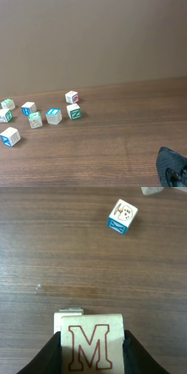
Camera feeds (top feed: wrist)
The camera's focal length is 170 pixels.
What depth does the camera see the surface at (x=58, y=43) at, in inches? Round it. ~22 inches
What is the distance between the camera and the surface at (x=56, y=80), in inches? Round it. ~24 inches
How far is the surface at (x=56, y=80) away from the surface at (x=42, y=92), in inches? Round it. ~3 inches
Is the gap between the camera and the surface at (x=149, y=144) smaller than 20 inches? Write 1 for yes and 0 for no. 1
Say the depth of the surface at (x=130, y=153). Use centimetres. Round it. ~33 centimetres
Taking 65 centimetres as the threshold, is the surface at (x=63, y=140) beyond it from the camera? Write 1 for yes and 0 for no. 0
